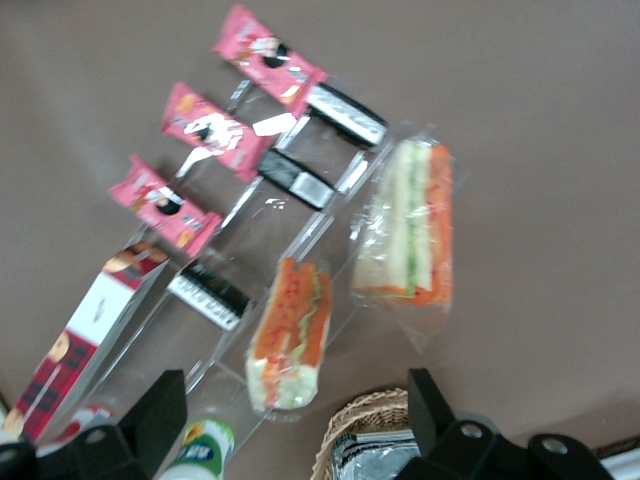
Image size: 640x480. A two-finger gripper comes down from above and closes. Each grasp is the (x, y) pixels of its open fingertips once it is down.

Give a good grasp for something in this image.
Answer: [[153, 233], [187, 174]]

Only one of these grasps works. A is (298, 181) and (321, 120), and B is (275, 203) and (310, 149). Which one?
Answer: B

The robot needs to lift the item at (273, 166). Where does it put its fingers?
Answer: [[283, 202], [311, 156]]

